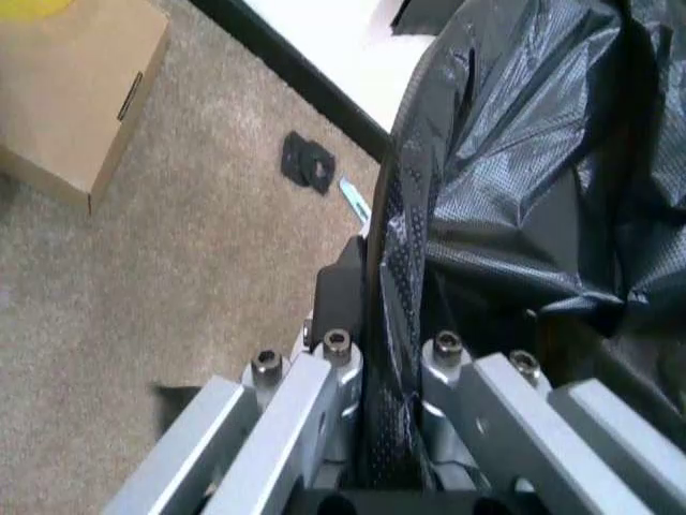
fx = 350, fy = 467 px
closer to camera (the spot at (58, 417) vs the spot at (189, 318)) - the spot at (58, 417)
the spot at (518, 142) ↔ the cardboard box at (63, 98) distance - 38.8 cm
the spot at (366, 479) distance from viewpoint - 9.1 cm
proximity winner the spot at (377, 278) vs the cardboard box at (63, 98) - the spot at (377, 278)
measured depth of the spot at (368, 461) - 9.0 cm
